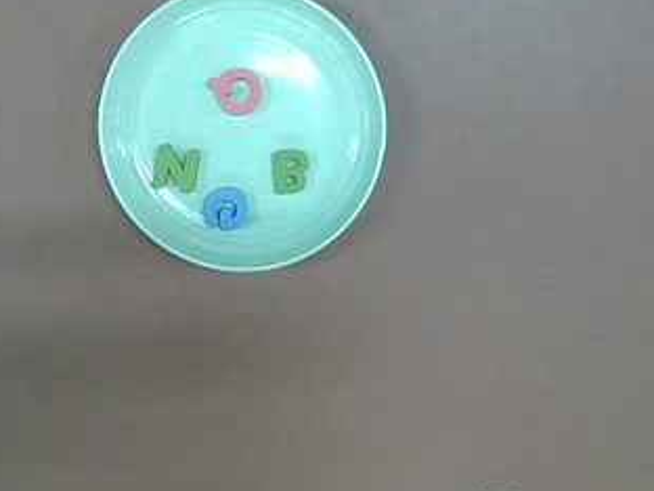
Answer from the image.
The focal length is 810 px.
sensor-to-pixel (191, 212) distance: 581 millimetres
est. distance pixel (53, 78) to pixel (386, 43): 239 millimetres
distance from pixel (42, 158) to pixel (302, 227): 195 millimetres
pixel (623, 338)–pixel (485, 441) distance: 128 millimetres
